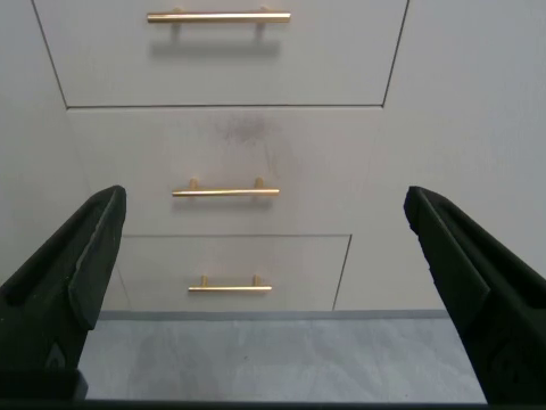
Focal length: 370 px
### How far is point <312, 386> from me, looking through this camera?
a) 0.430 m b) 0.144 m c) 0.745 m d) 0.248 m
c) 0.745 m

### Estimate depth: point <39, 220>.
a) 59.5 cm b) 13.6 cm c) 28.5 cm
a) 59.5 cm

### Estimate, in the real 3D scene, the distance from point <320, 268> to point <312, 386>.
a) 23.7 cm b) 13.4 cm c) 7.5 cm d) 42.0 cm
a) 23.7 cm

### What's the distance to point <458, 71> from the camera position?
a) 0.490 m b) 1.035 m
a) 0.490 m

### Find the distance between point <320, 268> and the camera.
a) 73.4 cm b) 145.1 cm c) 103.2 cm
a) 73.4 cm

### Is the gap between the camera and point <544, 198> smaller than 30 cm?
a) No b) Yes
a) No

